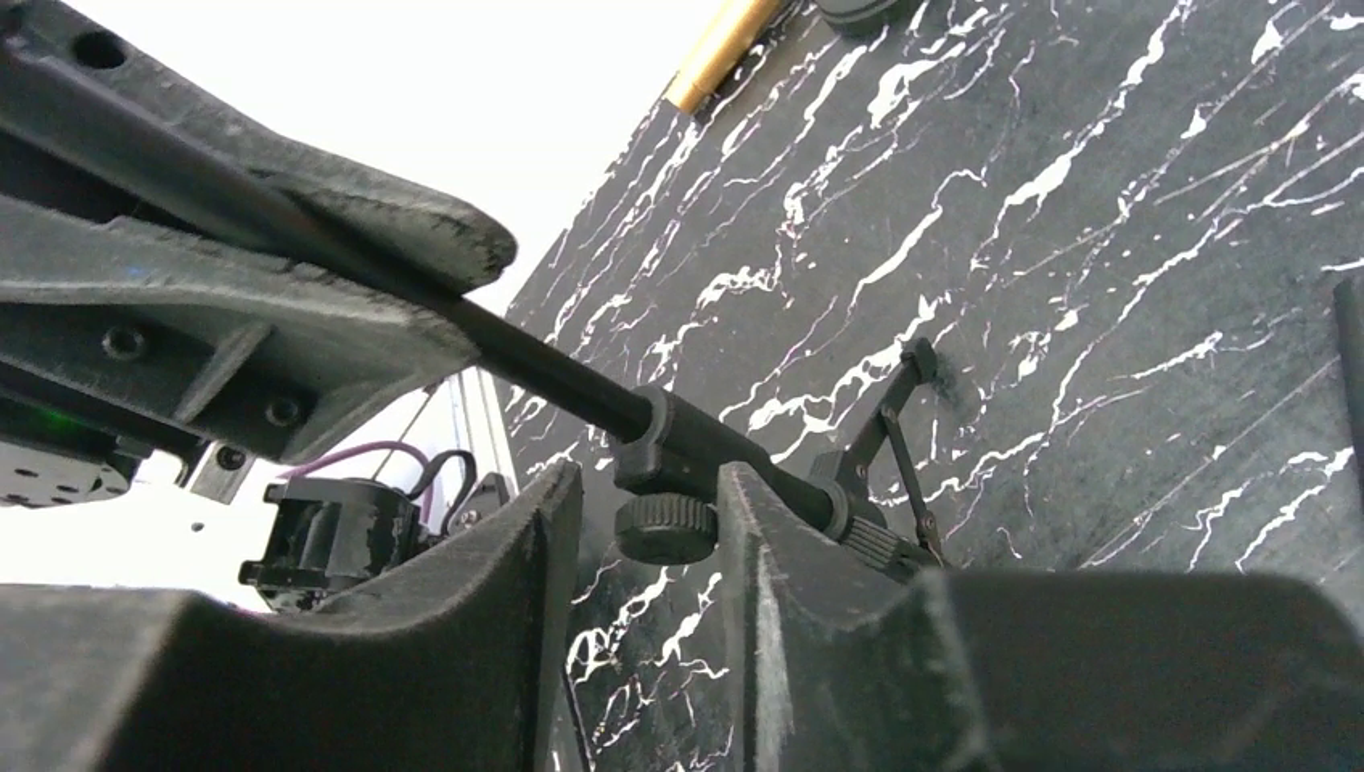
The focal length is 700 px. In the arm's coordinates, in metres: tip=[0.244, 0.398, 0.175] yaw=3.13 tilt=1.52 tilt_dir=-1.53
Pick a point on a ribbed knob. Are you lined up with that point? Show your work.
Ribbed knob: at (665, 521)
Where the gripper would land, going straight down: (646, 475)
Offset right in the image ≈ 0.003 m
Offset up in the image ≈ -0.011 m
Image right, in the arm's axes = (cos(yaw), sin(yaw)) = (cos(3.13), sin(3.13)) = (-1.000, 0.012)
Image up, in the arm's axes = (-sin(yaw), cos(yaw)) = (-0.012, -1.000)
Move = offset right * image right + offset up * image up = 0.003 * (-1.000, 0.012) + (-0.011) * (-0.012, -1.000) = (-0.003, 0.011) m
New position = tip + move = (0.244, 0.398) + (-0.003, 0.011) = (0.241, 0.409) m
Length of the move = sqrt((-0.003)^2 + 0.011^2) = 0.011 m
Lined up (within 0.02 m)? 0.011 < 0.02, so yes
